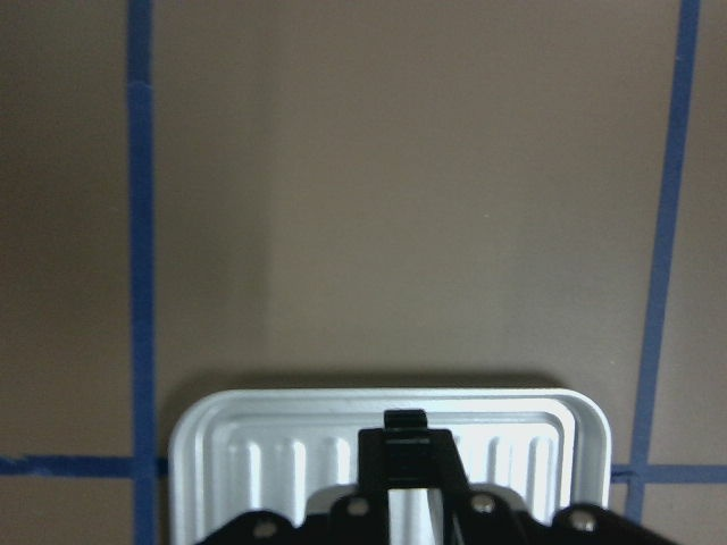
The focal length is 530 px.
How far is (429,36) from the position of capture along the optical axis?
0.229 m

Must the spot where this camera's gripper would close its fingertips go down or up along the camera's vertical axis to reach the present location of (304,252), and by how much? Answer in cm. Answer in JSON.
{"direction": "up", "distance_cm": 6.6}

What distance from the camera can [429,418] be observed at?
0.801 feet

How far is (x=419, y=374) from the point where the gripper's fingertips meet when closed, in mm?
85

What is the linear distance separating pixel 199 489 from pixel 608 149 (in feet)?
0.788

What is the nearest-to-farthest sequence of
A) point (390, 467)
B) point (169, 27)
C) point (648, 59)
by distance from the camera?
1. point (390, 467)
2. point (169, 27)
3. point (648, 59)

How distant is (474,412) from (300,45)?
0.591 ft

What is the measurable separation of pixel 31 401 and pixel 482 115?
0.231 metres

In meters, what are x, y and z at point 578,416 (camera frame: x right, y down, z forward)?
(0.101, 0.068, 0.250)

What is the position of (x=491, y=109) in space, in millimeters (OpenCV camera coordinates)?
(56, -72, 235)

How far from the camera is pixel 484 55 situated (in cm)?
23.2

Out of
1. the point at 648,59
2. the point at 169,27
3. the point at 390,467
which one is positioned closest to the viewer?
the point at 390,467

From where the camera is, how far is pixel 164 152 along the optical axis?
0.221 metres

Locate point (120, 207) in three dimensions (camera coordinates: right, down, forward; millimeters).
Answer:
(-102, -27, 221)

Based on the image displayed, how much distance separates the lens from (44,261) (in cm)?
21.9

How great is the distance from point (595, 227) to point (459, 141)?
76mm

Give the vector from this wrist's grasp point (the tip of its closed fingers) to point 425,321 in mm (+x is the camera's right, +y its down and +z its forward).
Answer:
(15, -35, 81)

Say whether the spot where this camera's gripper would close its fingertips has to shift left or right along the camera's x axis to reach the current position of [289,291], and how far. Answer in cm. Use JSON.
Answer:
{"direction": "left", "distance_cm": 4.6}

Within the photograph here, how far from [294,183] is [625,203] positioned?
6.03 inches

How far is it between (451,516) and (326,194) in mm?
150

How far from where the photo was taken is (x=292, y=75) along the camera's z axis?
0.735 ft

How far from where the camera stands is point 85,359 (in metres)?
0.225

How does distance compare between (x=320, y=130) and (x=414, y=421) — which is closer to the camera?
(x=414, y=421)

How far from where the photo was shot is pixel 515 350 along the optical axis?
0.811 feet

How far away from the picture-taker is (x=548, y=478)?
0.831ft

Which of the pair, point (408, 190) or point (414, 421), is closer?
point (414, 421)
